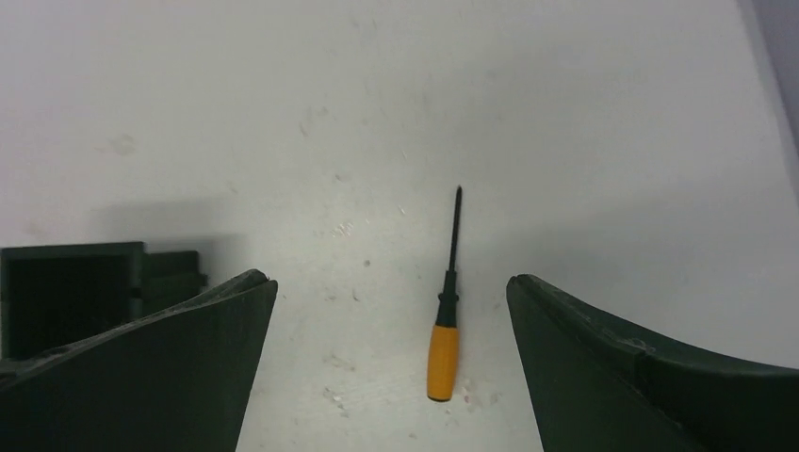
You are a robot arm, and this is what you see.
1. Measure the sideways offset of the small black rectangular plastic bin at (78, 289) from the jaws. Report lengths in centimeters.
Just about 22.4 centimeters left.
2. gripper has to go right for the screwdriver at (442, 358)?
Yep.
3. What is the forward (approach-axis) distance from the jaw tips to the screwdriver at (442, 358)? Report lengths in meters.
About 0.036 meters.
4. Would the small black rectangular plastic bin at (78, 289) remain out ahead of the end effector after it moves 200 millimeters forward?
Nope.
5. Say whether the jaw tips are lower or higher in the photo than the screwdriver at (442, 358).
The jaw tips are higher in the photo.
